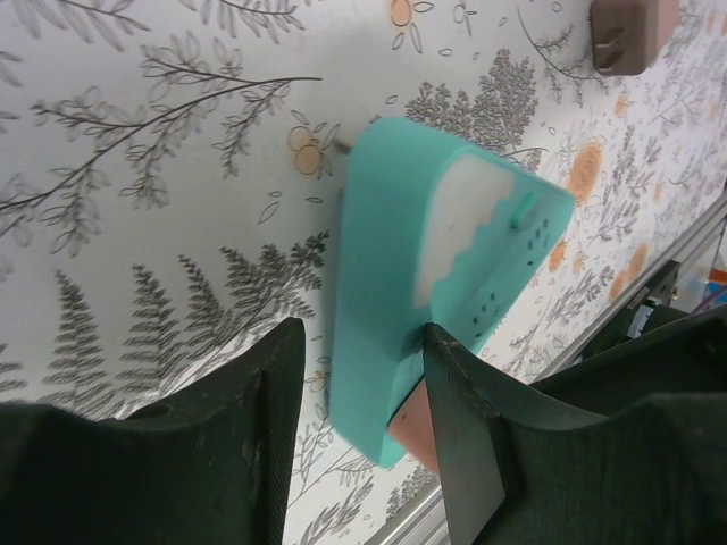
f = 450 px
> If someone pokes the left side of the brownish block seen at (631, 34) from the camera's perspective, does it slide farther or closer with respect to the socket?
farther
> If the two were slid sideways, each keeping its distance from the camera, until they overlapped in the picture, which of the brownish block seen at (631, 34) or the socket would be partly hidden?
the brownish block
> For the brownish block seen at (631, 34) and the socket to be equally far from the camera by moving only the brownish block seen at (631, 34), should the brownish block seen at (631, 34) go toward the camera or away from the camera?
toward the camera
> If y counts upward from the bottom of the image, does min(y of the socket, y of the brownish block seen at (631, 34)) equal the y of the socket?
yes
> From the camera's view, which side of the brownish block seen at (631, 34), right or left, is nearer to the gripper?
left
